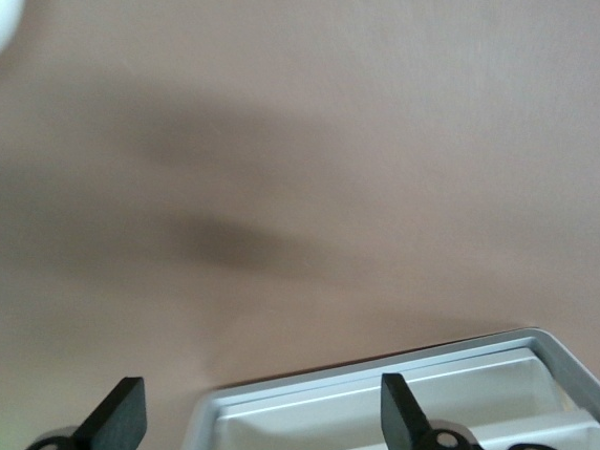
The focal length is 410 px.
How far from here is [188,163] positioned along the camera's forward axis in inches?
10.85

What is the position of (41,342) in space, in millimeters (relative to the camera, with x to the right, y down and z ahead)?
(-218, 99, 334)

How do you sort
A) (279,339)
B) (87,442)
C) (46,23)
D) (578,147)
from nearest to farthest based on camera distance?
(87,442) → (46,23) → (578,147) → (279,339)

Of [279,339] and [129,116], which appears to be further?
[279,339]

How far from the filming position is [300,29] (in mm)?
245

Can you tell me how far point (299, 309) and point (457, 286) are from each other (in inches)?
4.79

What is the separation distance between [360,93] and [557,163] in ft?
0.459

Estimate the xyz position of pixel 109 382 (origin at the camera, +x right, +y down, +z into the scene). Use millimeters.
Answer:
(-167, 138, 348)

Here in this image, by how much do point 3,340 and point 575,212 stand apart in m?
0.457

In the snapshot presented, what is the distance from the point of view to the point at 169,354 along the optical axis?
33.6cm

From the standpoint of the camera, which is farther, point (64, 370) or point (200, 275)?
point (64, 370)

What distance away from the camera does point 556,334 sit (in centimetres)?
32.4

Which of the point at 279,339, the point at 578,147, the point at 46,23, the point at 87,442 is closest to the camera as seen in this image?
the point at 87,442

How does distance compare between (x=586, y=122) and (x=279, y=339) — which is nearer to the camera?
(x=586, y=122)

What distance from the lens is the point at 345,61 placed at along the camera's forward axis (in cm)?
25.1

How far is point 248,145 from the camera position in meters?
0.270

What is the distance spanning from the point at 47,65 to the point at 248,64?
127 millimetres

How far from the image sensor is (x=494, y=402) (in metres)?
0.316

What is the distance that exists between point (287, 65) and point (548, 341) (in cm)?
27.0

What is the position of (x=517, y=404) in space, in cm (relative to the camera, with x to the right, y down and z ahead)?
(17.0, 14.0, 31.6)

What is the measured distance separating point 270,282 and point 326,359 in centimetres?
8.5

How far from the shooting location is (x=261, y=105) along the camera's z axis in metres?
0.261

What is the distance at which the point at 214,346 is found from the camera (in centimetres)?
33.2
